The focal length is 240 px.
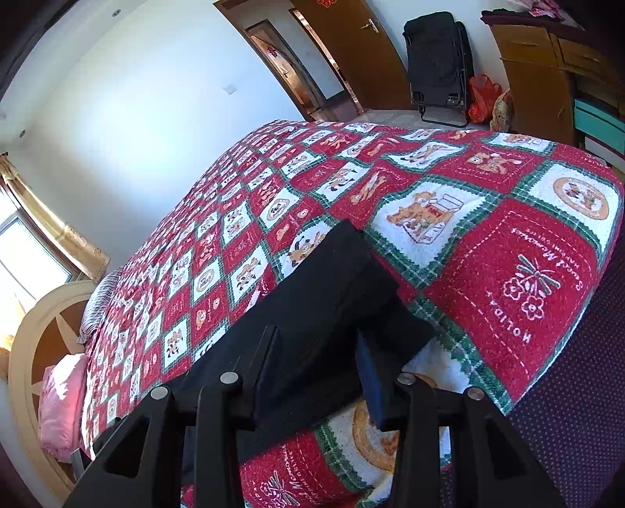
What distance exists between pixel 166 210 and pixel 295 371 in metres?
2.577

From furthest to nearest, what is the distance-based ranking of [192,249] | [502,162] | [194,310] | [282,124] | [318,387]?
[282,124] > [192,249] > [194,310] > [502,162] > [318,387]

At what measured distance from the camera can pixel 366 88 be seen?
210.7 centimetres

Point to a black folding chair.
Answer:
(440, 63)

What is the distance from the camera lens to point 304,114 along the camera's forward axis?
86.61 inches

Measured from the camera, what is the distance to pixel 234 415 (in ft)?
0.205

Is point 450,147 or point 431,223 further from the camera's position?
point 450,147

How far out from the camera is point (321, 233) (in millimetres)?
263

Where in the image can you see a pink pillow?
[63,406]

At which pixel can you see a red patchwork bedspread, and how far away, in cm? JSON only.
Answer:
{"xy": [449, 219], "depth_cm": 14.0}

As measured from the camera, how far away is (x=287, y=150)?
629 mm

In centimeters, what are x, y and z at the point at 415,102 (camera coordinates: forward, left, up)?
(150.2, -82.6, 136.5)

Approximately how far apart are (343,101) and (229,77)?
8.149ft

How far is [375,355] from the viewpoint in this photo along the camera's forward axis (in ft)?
0.297

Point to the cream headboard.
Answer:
(27, 344)

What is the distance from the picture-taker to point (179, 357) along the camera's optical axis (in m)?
0.325

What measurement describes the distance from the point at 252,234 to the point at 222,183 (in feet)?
1.836

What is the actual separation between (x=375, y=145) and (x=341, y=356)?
0.337 m

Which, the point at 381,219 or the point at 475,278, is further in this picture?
the point at 381,219

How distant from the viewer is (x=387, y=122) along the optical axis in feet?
6.473

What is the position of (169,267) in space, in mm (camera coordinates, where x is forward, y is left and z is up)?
(598, 417, 5)
